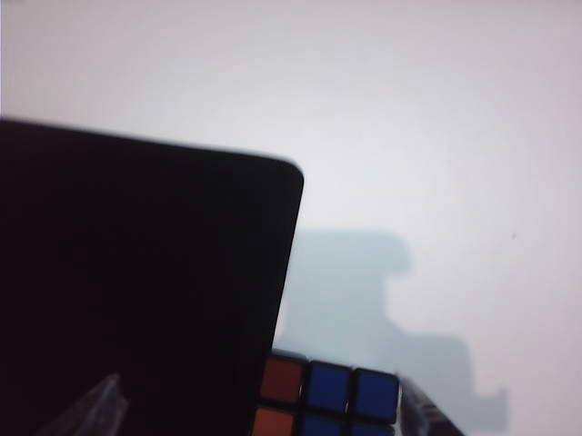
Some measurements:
How much is the distance from the surface at (413, 53) to the cube at (326, 395) (cm)? Digits only.
=> 24.4
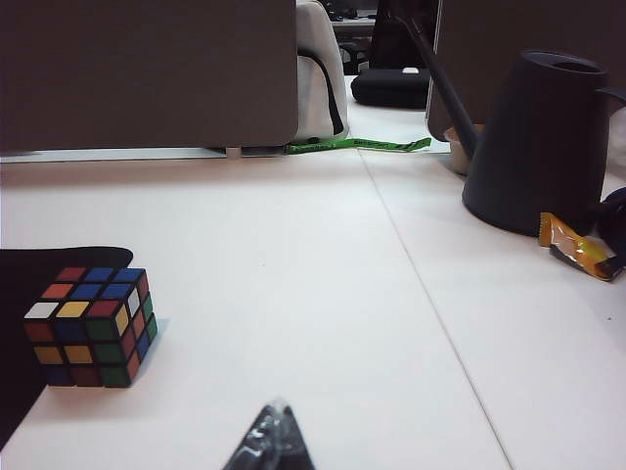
How much is the distance from the cube at (91, 328) to the orange wrapper at (579, 248) (cm)? Digits only.
=> 42.9
